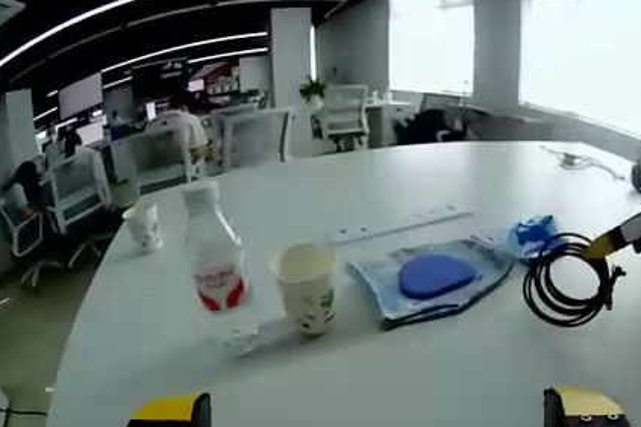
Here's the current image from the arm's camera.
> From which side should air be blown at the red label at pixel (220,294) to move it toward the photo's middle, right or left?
left
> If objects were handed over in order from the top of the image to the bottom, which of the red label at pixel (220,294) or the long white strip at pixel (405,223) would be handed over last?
the red label
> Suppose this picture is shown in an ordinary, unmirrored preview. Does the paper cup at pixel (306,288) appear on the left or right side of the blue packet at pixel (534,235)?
left
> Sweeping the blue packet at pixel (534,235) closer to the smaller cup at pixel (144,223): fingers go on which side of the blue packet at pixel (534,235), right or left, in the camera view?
right
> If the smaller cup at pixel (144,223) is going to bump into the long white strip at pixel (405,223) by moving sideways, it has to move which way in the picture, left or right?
right
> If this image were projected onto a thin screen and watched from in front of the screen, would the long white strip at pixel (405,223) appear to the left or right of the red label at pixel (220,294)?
right
